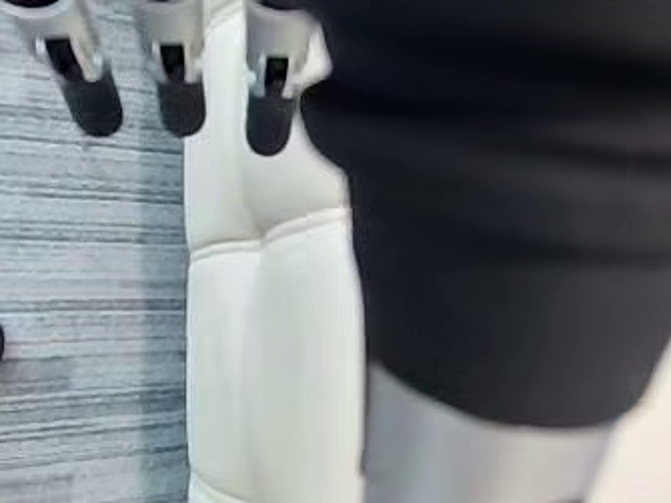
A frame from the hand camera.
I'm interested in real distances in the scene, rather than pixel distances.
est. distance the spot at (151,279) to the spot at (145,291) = 1.3 cm
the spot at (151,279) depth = 55.0 cm
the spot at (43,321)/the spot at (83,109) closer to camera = the spot at (83,109)
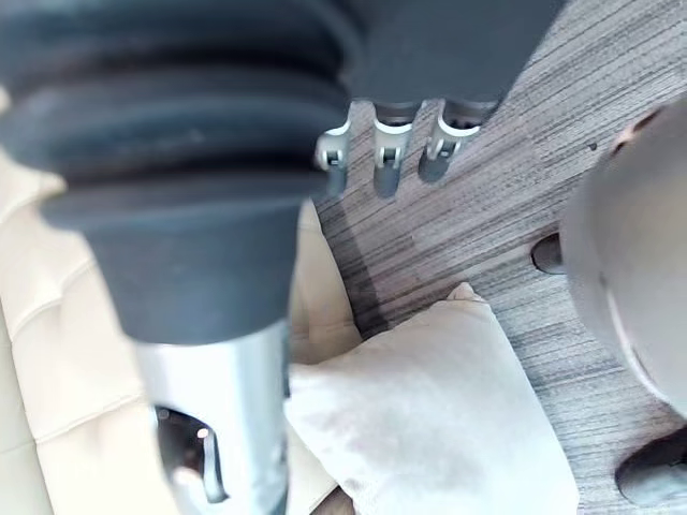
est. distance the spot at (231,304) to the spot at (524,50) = 8.2 cm
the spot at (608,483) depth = 45.7 cm
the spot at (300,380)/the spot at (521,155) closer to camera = the spot at (300,380)
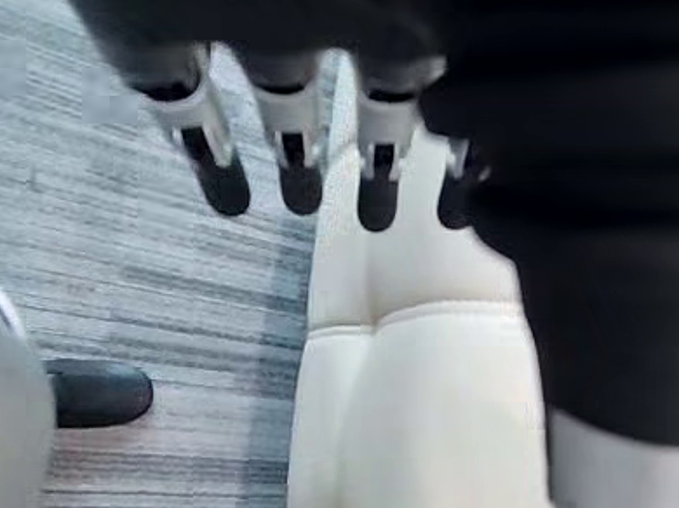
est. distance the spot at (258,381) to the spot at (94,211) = 25.3 cm
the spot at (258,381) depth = 62.3 cm
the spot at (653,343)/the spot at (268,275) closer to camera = the spot at (653,343)
